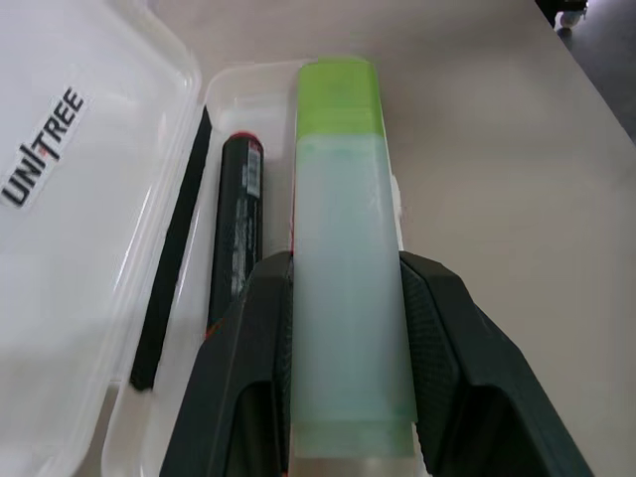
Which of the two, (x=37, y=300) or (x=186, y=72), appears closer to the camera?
(x=37, y=300)

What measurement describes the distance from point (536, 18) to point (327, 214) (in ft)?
0.729

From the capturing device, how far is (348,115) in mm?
135

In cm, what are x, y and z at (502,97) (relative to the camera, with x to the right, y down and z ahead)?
(9.5, -7.2, 19.9)

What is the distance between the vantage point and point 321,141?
0.133 metres

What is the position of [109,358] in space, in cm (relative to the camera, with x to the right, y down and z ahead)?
(-6.4, 3.7, 12.0)

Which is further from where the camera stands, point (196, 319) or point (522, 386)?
point (196, 319)

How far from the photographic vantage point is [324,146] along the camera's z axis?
5.15 inches

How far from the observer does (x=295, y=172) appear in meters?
0.137

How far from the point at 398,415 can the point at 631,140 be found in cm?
17.7

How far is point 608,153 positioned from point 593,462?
131 mm

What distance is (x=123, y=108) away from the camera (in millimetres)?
163

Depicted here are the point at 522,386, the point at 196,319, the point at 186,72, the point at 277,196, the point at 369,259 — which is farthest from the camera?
the point at 186,72

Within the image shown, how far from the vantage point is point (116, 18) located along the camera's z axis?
0.178m

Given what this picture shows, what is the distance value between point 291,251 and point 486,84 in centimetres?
15.7

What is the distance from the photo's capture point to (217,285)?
0.131m

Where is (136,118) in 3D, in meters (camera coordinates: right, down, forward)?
(-0.077, -0.051, 0.167)

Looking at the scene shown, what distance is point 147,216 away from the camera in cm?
15.3

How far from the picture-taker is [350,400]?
78 mm

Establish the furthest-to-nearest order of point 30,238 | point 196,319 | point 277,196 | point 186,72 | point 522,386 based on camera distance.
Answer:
point 186,72 → point 277,196 → point 196,319 → point 30,238 → point 522,386

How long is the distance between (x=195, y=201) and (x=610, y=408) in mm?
163
